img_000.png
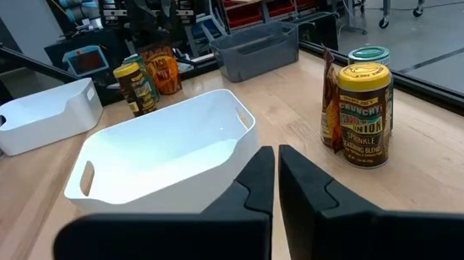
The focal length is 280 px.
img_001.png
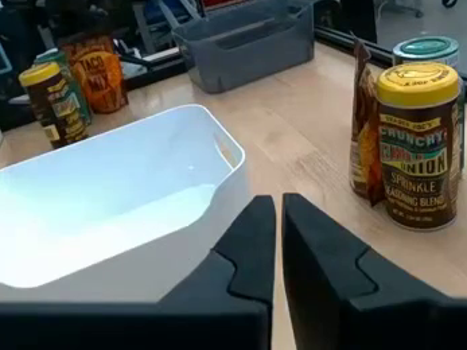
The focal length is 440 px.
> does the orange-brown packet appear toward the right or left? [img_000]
right
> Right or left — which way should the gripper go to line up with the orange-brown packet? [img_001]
right
